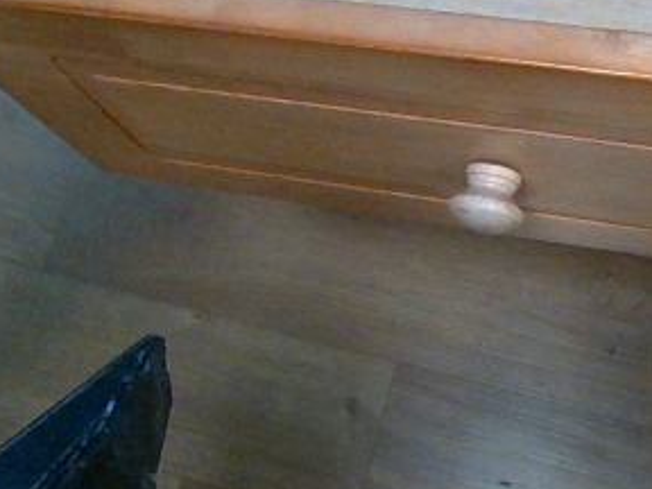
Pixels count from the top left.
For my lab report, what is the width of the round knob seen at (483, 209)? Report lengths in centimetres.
1.9 cm
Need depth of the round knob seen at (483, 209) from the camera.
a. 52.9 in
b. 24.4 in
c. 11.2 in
c.
